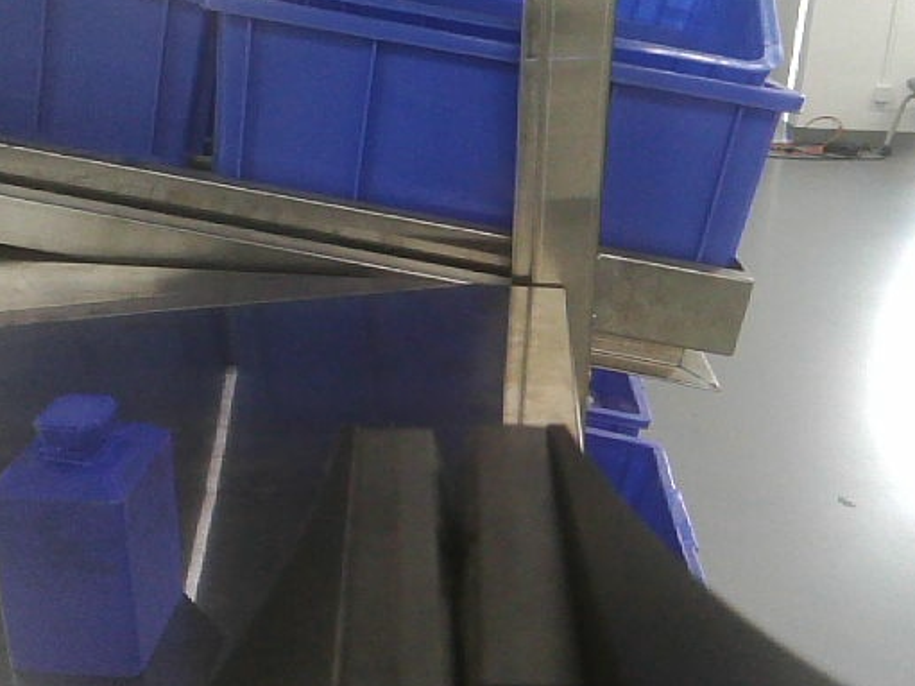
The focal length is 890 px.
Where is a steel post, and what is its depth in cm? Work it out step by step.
Pixel: (572, 61)
Endpoints: (520, 118), (606, 121)
Size in the image = √((606 − 520)² + (121 − 118)²) = 86 px
Real size ≈ 6.3 cm
Depth = focal length × real size ÷ size in the image = 890 × 6.3 ÷ 86 = 65.2 cm
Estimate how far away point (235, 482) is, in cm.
41.4
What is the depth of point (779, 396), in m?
2.318
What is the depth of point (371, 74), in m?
0.720
